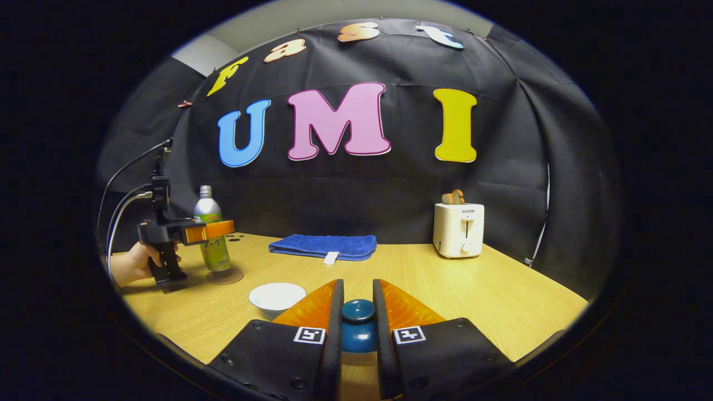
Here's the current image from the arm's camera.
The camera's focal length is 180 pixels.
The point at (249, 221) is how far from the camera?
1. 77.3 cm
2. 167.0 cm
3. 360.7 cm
1.
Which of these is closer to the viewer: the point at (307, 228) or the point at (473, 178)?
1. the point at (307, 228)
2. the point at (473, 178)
2.
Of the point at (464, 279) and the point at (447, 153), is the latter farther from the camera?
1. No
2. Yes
2.
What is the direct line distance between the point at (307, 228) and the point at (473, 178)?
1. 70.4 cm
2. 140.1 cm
1.
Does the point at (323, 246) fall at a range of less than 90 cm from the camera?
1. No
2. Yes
2.
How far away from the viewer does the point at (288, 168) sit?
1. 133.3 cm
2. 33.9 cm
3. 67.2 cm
3.
